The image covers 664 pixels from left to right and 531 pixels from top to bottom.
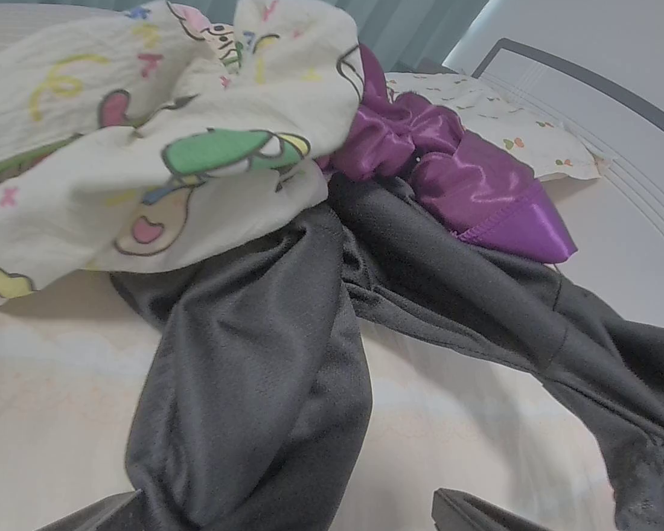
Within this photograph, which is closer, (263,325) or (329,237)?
(263,325)

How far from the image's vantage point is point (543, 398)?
0.255 m

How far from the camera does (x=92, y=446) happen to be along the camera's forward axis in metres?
0.073

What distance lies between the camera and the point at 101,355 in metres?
0.095

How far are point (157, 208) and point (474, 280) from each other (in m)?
0.132

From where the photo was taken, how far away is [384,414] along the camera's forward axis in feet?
0.486

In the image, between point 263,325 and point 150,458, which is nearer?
point 150,458

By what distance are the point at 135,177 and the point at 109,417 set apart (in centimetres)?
8.1

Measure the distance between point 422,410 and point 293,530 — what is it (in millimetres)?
108

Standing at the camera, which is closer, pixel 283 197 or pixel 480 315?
pixel 283 197

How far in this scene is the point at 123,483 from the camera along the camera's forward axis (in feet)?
0.230

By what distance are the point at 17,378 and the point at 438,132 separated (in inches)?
9.09

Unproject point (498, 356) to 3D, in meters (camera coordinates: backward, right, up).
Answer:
(-0.144, 0.084, -0.041)

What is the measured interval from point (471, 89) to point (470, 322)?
0.981m

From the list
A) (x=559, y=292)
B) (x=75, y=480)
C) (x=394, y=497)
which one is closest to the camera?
(x=75, y=480)

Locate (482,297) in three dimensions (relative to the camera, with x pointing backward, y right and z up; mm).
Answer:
(-139, 69, -12)

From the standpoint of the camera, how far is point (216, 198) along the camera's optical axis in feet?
0.338

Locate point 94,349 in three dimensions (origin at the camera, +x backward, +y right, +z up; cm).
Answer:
(-9.5, -9.0, -2.8)

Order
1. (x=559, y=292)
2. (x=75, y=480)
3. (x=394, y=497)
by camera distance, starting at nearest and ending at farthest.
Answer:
1. (x=75, y=480)
2. (x=394, y=497)
3. (x=559, y=292)

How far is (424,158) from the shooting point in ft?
0.556

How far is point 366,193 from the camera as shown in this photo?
0.546 ft

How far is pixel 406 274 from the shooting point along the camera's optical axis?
0.161 m

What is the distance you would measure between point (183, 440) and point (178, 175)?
0.081 m
